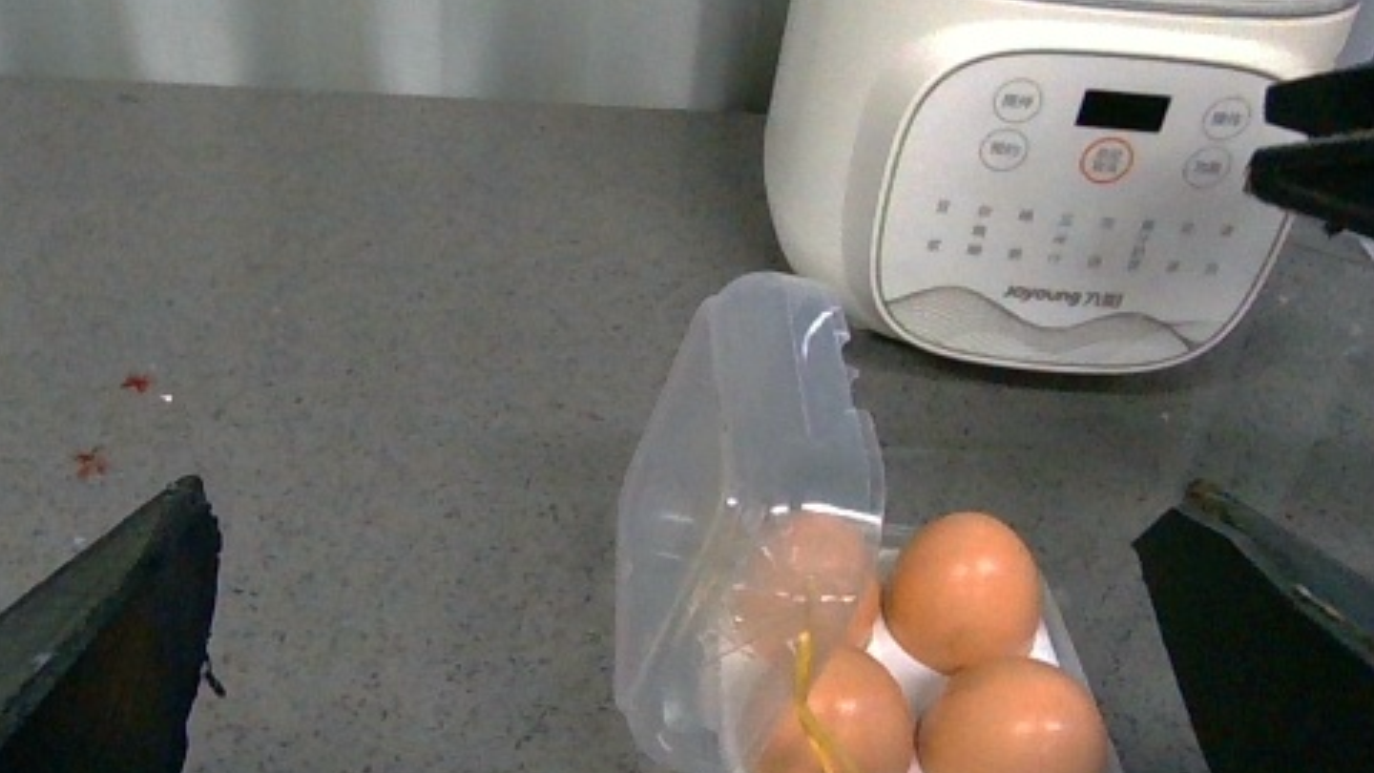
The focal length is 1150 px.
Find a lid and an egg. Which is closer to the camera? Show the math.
Lid: at (757, 436), depth ≈ 23.7 cm
Egg: at (1011, 737), depth ≈ 27.3 cm
Comparison: 23.7 < 27.3
Closer to the camera: lid
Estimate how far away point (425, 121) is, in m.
0.681
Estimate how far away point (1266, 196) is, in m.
0.250
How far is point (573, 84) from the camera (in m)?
0.698
